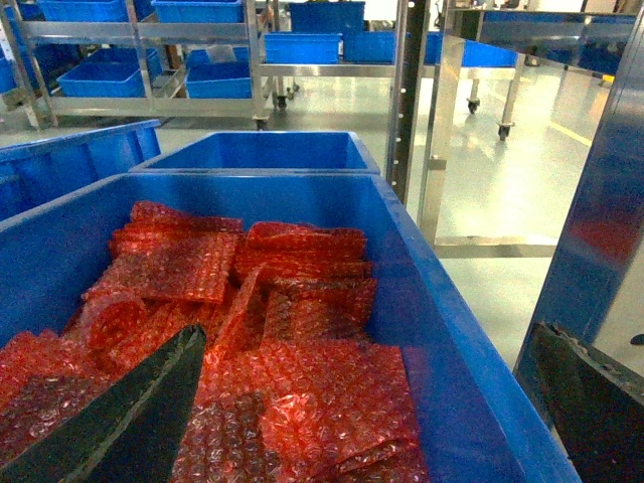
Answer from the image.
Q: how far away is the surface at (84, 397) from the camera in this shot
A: ~24.2 cm
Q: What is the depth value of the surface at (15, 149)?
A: ~54.1 cm
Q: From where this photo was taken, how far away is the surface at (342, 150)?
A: ~97.9 cm
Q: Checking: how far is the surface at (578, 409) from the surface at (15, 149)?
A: ~67.8 cm
